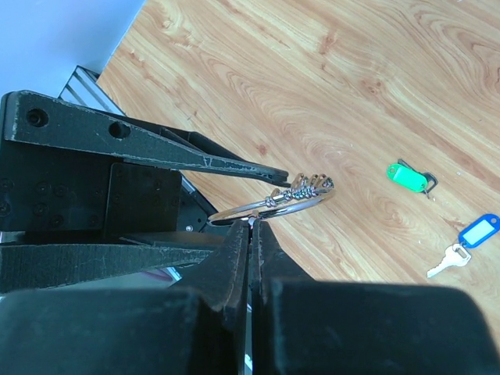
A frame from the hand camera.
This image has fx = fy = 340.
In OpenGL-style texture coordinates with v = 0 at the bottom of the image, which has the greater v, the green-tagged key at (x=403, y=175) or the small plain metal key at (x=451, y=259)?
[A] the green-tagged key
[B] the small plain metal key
A

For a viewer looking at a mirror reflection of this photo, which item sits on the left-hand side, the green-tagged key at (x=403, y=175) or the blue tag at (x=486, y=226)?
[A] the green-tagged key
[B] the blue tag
B

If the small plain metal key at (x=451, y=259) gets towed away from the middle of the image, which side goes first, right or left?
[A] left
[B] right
B

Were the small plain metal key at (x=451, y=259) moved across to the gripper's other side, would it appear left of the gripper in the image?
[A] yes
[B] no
A

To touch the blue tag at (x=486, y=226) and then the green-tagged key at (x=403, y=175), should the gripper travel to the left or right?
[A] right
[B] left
B

